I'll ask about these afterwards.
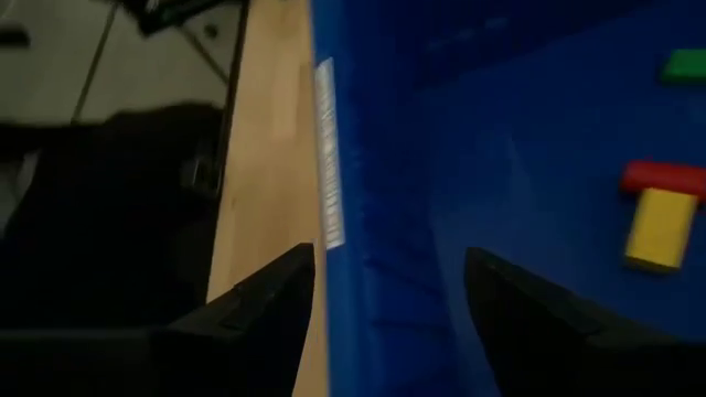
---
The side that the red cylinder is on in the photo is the right.
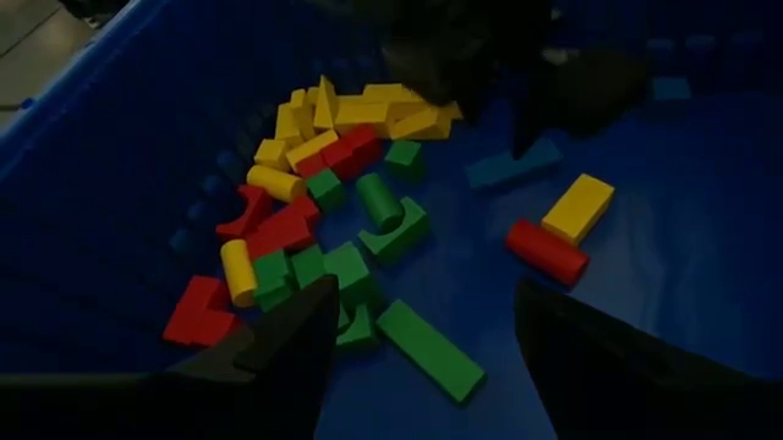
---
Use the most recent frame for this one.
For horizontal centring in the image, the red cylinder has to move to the left.
